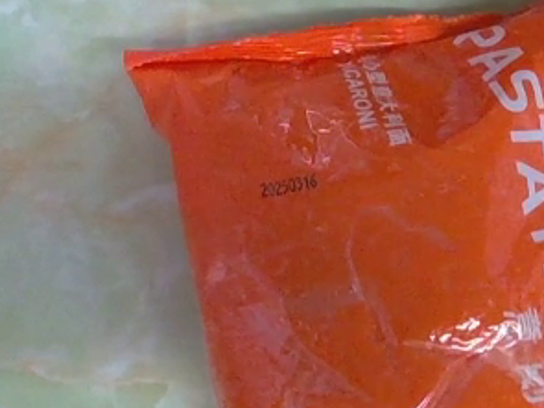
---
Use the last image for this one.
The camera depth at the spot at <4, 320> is 0.231 metres.
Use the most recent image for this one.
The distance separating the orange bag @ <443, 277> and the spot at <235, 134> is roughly 0.072 metres.
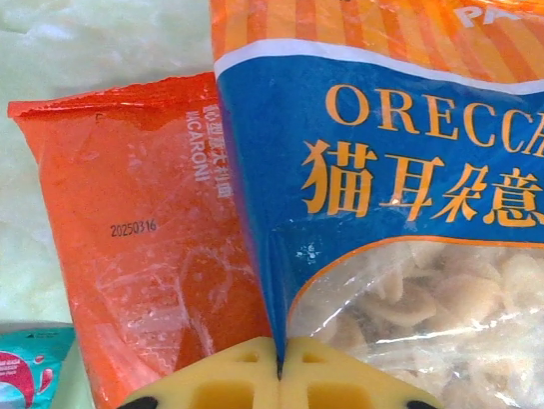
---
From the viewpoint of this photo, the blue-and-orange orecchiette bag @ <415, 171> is 0.148 metres away.
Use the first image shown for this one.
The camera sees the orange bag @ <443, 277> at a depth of 0.191 metres.
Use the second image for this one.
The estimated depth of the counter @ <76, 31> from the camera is 0.186 metres.
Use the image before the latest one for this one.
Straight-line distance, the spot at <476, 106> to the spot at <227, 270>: 0.086 metres.
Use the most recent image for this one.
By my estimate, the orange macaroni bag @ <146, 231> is 0.135 metres from the camera.
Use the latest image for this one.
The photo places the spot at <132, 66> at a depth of 0.187 metres.
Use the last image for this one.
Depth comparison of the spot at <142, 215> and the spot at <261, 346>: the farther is the spot at <142, 215>.
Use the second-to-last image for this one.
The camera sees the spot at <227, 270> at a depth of 0.201 metres.
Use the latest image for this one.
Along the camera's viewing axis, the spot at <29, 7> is 0.184 metres out.
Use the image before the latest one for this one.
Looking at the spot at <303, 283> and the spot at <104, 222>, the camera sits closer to the spot at <303, 283>.
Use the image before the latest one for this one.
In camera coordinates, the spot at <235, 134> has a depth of 0.211 metres.
